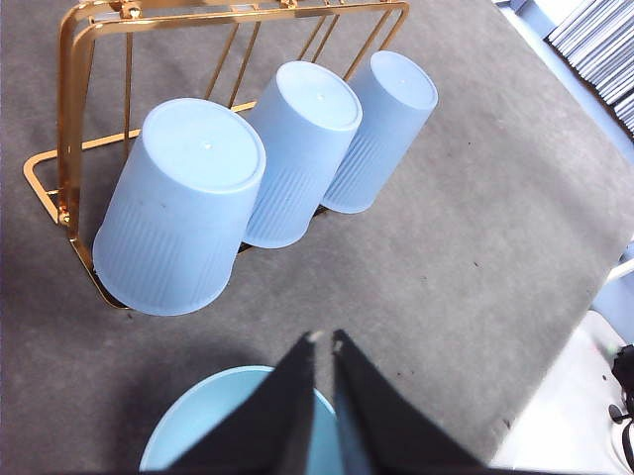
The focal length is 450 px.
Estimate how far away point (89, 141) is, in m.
0.346
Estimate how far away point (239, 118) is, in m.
0.223
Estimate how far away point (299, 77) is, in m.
0.261
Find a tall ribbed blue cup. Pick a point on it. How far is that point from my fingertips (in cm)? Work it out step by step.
Where the fingertips would meet: pixel (328, 346), depth ≈ 12.3 cm
Tall ribbed blue cup: pixel (397, 94), depth ≈ 30.0 cm
Forward = object depth - fingertip depth = 30.0 - 12.3 = 17.7 cm
Right of the fingertips ≈ 4.8 cm
Down from the fingertips ≈ -12.5 cm
Straight-line distance = sqrt(forward^2 + right^2 + down^2) = sqrt(17.7^2 + 4.8^2 + (-12.5)^2) = 22.2 cm
